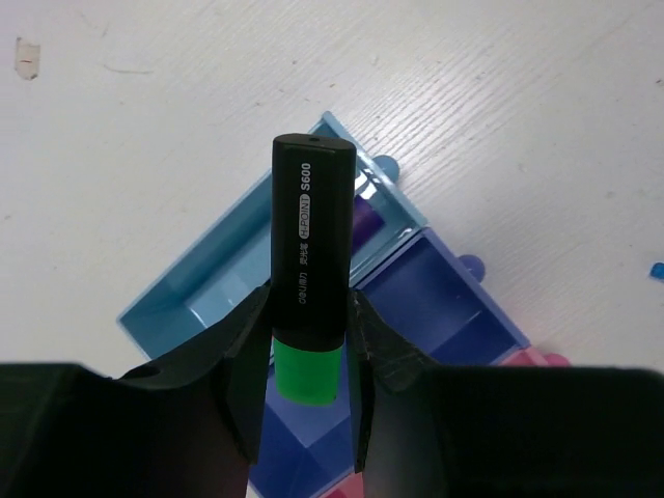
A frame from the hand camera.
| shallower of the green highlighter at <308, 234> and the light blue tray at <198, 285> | the green highlighter |
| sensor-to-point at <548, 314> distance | 26.1 centimetres |
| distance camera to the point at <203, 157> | 29.3 centimetres |
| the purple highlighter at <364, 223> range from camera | 26.3 centimetres |
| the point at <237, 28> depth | 28.1 centimetres |
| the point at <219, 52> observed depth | 28.5 centimetres |
